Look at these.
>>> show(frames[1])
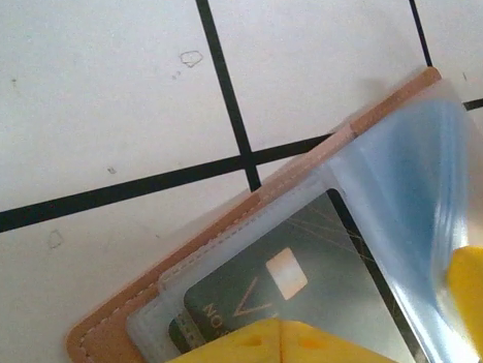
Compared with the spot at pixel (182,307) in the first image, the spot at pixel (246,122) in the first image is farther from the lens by 0.025m.
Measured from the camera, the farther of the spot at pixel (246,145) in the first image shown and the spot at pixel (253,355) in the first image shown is the spot at pixel (246,145) in the first image shown.
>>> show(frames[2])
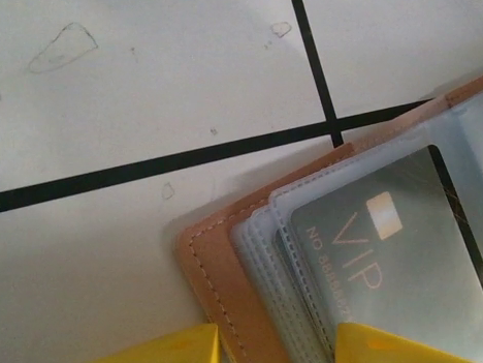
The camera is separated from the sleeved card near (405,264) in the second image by 0.107m.
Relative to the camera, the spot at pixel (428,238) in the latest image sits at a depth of 0.112m.
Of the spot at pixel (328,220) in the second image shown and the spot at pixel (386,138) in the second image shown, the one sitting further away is the spot at pixel (386,138) in the second image shown.
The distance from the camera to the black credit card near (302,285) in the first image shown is 0.104m.
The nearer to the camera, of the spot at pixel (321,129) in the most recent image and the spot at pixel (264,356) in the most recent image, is the spot at pixel (264,356) in the most recent image.
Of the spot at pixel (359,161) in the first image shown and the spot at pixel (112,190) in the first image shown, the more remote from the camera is the spot at pixel (359,161) in the first image shown.
